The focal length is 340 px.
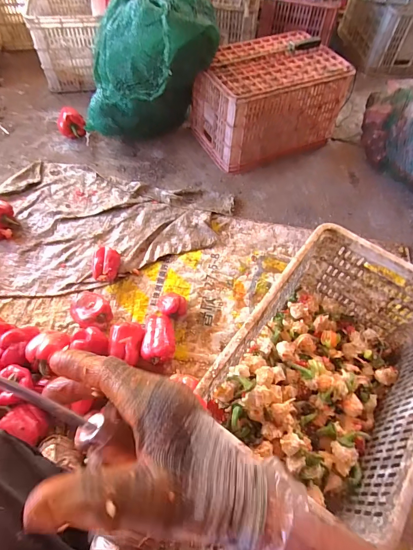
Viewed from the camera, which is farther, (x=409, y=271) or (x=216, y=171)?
(x=216, y=171)

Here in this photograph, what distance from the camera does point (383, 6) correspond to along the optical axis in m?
1.610

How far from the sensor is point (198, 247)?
1.084m

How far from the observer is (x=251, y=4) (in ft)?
4.928

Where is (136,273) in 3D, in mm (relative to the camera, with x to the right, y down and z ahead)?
(-212, -4, 1023)

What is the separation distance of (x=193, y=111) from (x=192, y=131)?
8.1 cm

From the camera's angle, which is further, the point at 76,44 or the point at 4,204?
the point at 76,44

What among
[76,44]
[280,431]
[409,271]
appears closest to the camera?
[280,431]

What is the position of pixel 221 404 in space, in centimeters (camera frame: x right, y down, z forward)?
(3.1, 26.7, 69.3)

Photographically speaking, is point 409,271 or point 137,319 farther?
point 137,319

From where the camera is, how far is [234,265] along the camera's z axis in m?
1.049

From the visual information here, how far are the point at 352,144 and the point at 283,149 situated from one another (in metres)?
0.315

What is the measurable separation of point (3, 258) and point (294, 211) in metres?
0.969

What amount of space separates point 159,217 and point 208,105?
1.518 ft

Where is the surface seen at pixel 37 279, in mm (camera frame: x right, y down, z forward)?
(-505, 13, 1005)

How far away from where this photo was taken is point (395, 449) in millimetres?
595

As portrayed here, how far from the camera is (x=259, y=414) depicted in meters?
0.662

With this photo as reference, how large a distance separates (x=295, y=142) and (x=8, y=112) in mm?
1222

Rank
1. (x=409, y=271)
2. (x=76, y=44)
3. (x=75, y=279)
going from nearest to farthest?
(x=409, y=271) → (x=75, y=279) → (x=76, y=44)

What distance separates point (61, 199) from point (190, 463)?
1.170 meters

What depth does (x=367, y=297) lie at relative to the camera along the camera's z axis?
33.50 inches

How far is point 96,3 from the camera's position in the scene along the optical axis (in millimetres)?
1338

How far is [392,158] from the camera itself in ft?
4.128
